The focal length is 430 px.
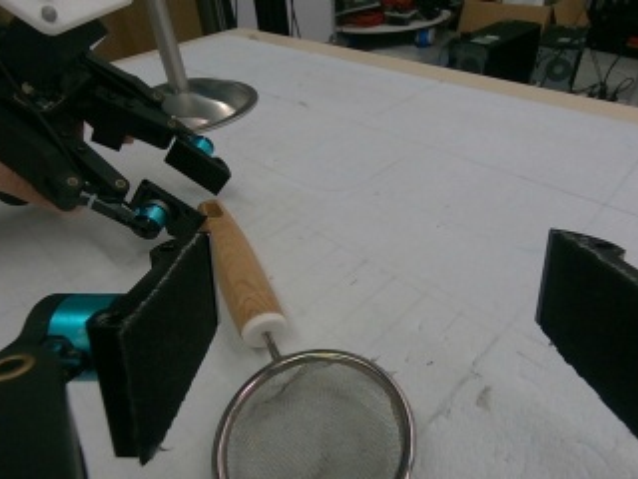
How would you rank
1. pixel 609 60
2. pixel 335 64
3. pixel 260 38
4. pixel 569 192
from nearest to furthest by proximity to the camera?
pixel 569 192 → pixel 335 64 → pixel 260 38 → pixel 609 60

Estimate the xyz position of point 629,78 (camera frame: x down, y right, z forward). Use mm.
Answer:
(-807, 1559, 2112)

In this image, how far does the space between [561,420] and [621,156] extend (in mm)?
226

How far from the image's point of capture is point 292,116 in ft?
1.323

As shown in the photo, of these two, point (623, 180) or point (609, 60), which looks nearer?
point (623, 180)

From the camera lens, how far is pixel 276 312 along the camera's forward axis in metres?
0.187

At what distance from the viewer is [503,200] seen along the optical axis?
0.883ft

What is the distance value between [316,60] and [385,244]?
14.39 inches

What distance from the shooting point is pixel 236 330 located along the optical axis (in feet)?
0.674

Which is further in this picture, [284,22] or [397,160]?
[284,22]

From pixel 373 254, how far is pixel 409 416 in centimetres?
10.3

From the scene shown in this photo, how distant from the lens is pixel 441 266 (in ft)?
0.744

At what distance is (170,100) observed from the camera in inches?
17.00

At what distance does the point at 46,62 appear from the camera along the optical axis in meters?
0.217

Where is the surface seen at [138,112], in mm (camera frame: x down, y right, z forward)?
(-75, -107, 260)

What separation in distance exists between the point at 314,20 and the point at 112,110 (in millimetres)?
2602

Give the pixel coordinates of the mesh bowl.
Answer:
(314, 424)

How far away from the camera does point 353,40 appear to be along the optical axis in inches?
118.27
